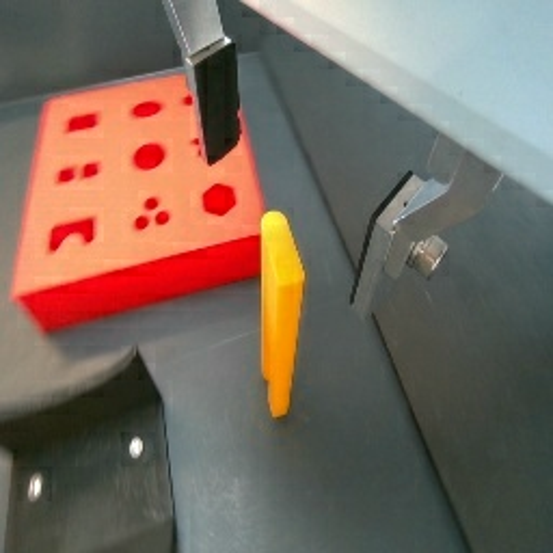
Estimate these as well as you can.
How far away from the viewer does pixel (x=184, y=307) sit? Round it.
34 centimeters

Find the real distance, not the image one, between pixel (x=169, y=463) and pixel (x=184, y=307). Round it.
11 centimeters

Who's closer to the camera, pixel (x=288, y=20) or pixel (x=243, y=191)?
pixel (x=288, y=20)

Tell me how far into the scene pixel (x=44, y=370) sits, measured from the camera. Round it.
31 centimeters

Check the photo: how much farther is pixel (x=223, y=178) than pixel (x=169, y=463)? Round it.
8 centimeters

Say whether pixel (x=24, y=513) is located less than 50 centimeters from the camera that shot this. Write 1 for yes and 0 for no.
1

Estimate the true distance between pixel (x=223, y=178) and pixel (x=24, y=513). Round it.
27 centimeters

